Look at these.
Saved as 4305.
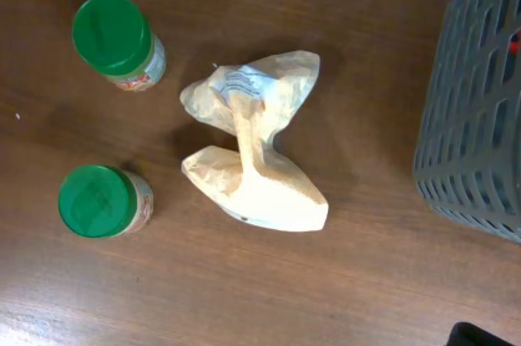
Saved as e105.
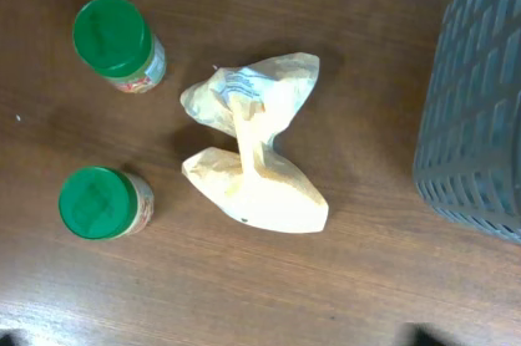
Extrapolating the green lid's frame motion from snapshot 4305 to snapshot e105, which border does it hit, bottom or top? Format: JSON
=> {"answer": "top"}
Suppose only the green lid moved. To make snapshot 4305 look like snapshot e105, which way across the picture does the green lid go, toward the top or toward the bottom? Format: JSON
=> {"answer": "toward the top"}
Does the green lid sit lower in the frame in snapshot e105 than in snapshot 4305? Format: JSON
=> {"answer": "no"}
